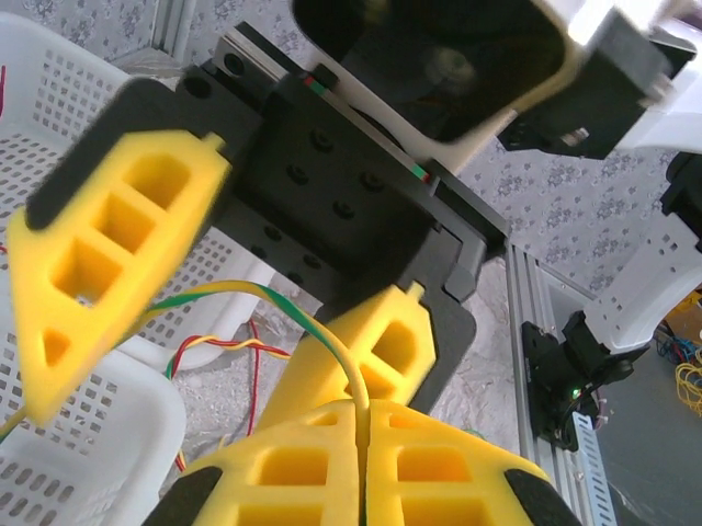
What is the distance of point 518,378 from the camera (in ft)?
1.975

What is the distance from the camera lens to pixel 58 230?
81 mm

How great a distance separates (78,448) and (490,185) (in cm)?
72.1

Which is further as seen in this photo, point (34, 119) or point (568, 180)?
point (568, 180)

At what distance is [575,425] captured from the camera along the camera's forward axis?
58.7cm

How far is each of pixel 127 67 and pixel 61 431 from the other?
0.548 metres

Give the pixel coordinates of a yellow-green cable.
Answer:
[274,296]

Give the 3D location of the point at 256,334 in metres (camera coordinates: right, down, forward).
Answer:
(-0.102, 0.073, 0.439)

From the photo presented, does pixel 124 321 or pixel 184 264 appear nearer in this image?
pixel 124 321

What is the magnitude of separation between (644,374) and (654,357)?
8.7 cm

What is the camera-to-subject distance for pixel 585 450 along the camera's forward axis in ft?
1.866

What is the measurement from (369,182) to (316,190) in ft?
0.051

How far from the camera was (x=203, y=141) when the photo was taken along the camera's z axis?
0.096 m

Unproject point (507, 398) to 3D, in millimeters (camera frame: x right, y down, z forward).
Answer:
(198, 177, 563)

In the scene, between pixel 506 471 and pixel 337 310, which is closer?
pixel 506 471

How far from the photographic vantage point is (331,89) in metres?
0.122

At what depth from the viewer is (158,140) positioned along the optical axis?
90 millimetres

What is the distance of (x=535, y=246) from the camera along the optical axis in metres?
0.852
